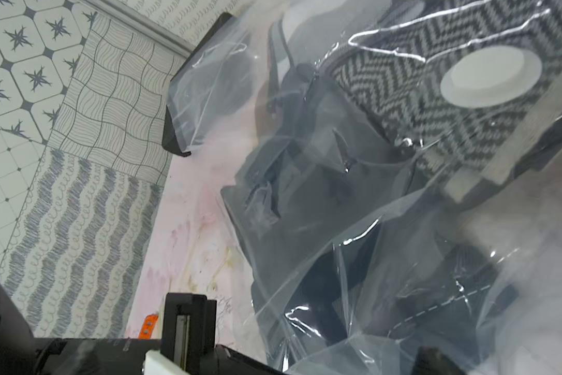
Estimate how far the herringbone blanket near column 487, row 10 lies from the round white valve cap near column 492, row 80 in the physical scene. 2.2 inches.
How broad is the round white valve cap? 1.6 inches.
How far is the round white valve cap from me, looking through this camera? 9.2 inches.
